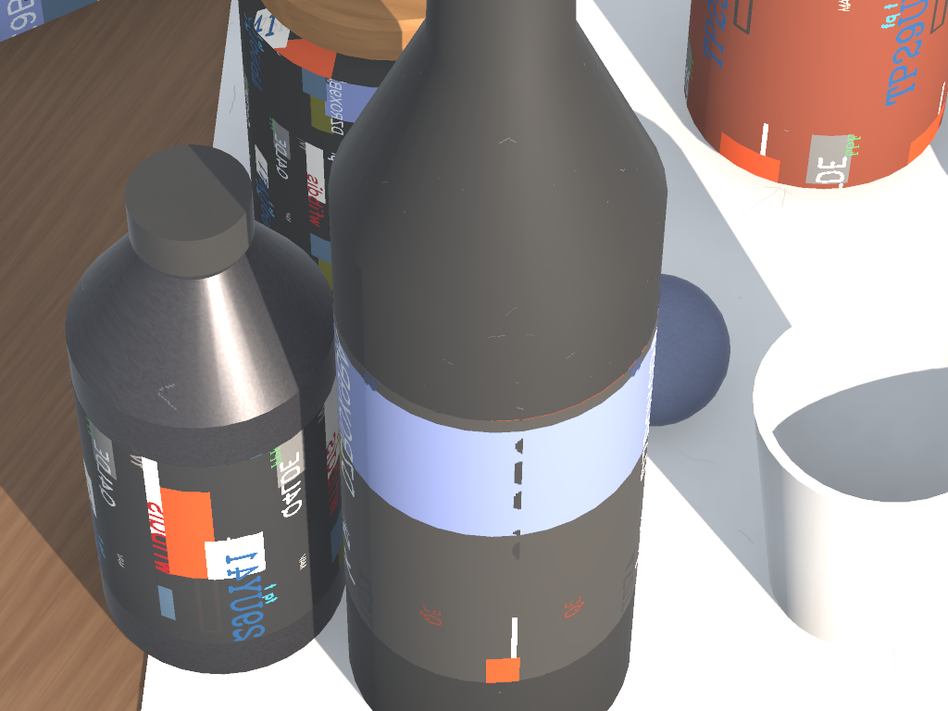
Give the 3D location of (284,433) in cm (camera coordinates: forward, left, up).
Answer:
(79.6, 4.6, -1.9)

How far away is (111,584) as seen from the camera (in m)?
0.861

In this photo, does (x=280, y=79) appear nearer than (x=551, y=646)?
No

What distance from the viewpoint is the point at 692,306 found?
894mm

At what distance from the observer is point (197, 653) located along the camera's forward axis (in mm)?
860

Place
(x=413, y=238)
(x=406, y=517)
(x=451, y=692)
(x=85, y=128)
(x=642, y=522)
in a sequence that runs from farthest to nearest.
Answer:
(x=85, y=128) → (x=642, y=522) → (x=451, y=692) → (x=406, y=517) → (x=413, y=238)

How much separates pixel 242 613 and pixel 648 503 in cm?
12.6

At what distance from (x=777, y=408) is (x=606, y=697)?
0.289ft

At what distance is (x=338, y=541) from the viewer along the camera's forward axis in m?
0.860

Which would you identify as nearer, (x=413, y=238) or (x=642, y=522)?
(x=413, y=238)

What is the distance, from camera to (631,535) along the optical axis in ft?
2.650

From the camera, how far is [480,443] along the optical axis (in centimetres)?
74.0

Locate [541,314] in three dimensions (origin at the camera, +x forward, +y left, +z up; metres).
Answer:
(0.705, -0.015, 0.009)

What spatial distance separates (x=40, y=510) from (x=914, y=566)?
0.796 feet

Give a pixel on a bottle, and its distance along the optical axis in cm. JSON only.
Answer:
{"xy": [208, 422], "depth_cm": 78.1}

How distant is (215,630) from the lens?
2.792 ft

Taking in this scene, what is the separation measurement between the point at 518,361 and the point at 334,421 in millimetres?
115

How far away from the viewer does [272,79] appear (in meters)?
0.879
